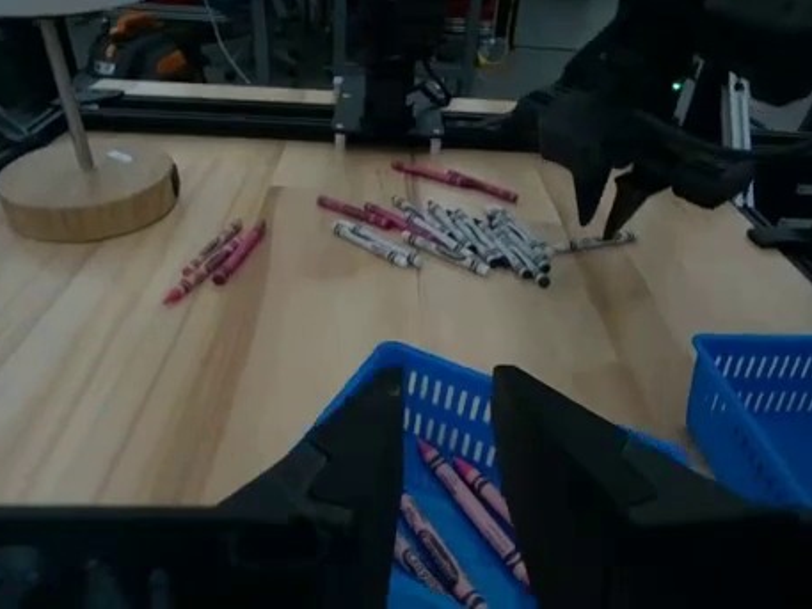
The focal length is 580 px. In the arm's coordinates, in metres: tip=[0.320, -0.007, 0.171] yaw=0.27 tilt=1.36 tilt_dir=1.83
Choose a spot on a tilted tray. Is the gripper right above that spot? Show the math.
Tilted tray: at (445, 405)
Going straight down, the gripper lands: below the picture
Gap right in the picture ≈ 0.018 m
Gap up in the picture ≈ 0.138 m
Picture right, in the arm's axes = (cos(yaw), sin(yaw)) = (cos(0.27), sin(0.27)) = (0.964, 0.267)
Picture up, in the arm's axes = (-sin(yaw), cos(yaw)) = (-0.267, 0.964)
Move = gap right × picture right + gap up × picture up = 0.018 × (0.964, 0.267) + 0.138 × (-0.267, 0.964) = (-0.019, 0.138) m
Target = tip + move = (0.320, -0.007) + (-0.019, 0.138) = (0.301, 0.131) m
Length of the move = √((-0.019)² + 0.138²) = 0.139 m
Lined up (within 0.02 m)? 0.139 ≥ 0.02, so no
